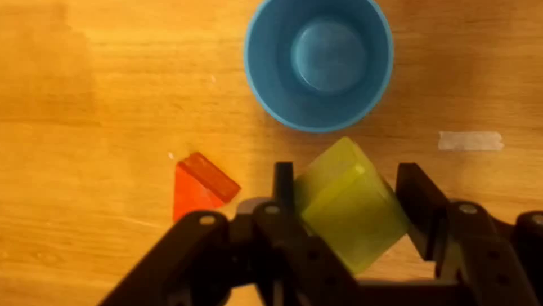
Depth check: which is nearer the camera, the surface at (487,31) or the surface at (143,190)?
When the surface at (487,31) and the surface at (143,190) are compared by distance to the camera, the closer is the surface at (487,31).
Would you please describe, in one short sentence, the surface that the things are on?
The things are on a light brown wooden surface.
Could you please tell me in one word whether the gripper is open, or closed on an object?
Closed
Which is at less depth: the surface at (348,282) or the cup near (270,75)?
Looking at the surface at (348,282) and the cup near (270,75), the camera sits closer to the surface at (348,282).
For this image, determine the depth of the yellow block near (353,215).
Relative to the camera, the yellow block near (353,215) sits at a depth of 5.7 inches.
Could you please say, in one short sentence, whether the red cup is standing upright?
The cup is actually blue rather than red, and it is standing upright.
